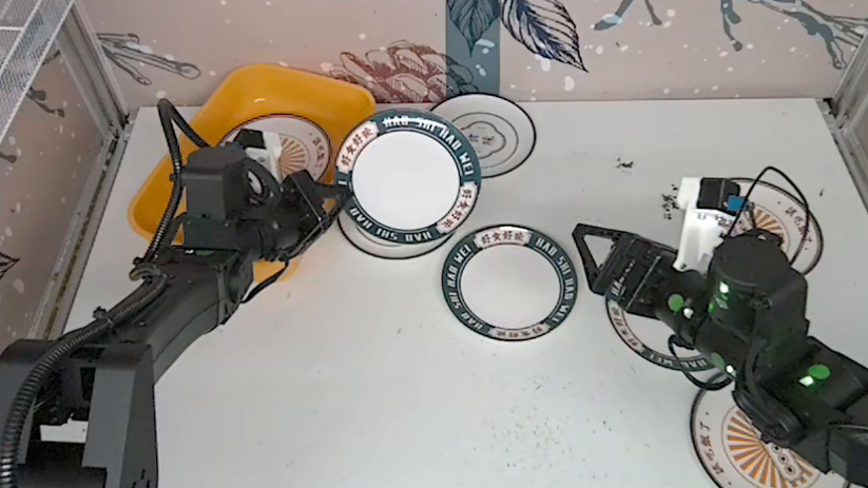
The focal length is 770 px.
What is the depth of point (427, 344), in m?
0.97
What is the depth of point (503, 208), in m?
1.11
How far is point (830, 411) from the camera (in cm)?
56.9
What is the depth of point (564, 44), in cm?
118.9
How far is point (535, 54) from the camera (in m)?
1.21
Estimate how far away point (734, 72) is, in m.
1.22
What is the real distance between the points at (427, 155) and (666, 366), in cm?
38.9
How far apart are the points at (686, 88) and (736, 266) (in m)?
0.70
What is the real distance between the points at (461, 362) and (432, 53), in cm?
48.7
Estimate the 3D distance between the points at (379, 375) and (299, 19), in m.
0.53
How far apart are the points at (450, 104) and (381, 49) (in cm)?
14.2
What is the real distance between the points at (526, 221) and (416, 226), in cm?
23.2
